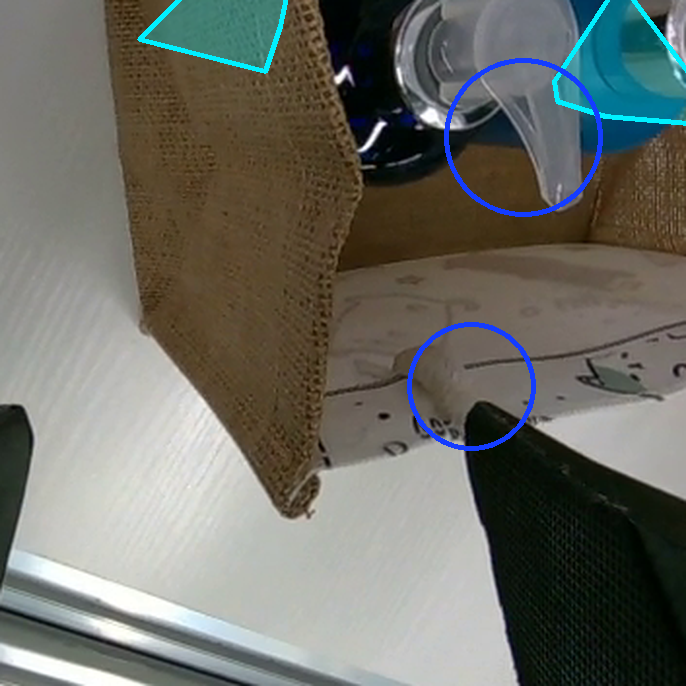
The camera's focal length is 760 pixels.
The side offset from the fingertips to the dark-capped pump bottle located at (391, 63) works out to 28 millimetres to the right.
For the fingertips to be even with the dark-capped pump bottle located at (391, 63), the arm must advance 50 millimetres.
